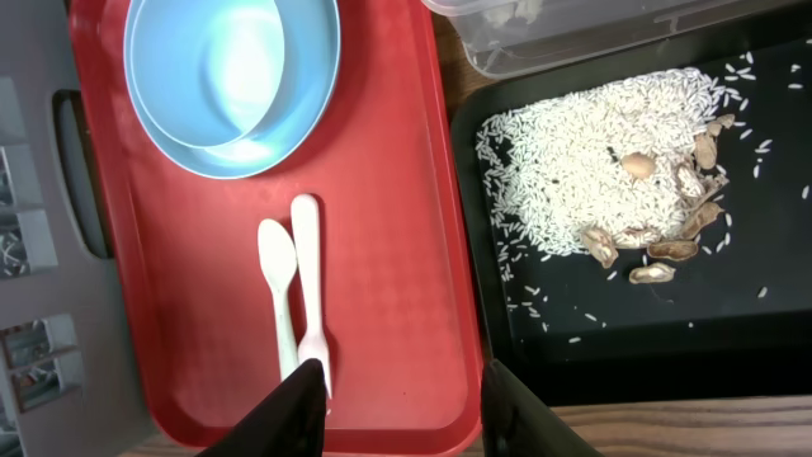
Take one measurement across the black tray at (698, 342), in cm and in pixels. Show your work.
True size: about 19.3 cm
Edge pixels: (630, 49), (647, 400)
Size in pixels = sqrt((647 - 630)^2 + (400 - 49)^2) = 351 px
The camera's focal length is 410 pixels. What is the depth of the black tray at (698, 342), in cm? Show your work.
Distance = focal length * true size / size in pixels = 410 * 19.3 / 351 = 22.5 cm
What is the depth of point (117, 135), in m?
0.35
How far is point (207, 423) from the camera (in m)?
0.36
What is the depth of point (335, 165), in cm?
30.0
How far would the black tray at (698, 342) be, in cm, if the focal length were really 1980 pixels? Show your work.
Distance = focal length * true size / size in pixels = 1980 * 19.3 / 351 = 108.9 cm
